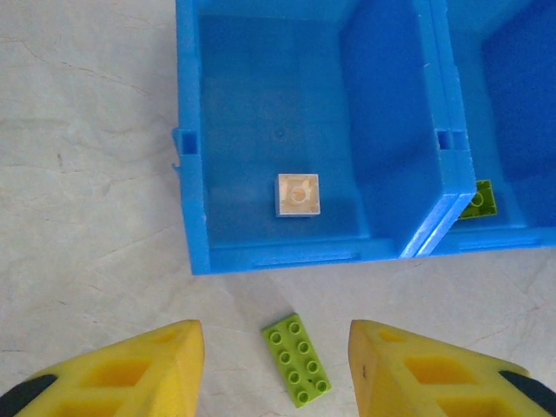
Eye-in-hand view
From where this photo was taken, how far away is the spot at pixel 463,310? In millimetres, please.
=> Roughly 301 mm
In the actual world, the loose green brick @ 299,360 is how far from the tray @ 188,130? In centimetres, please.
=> Roughly 18.9 cm
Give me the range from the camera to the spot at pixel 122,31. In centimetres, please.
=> Roughly 28.6 cm
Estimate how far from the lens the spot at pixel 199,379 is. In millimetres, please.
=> Roughly 88 mm
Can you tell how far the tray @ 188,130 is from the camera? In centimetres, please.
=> Roughly 16.9 cm
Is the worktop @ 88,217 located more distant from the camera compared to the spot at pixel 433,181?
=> Yes
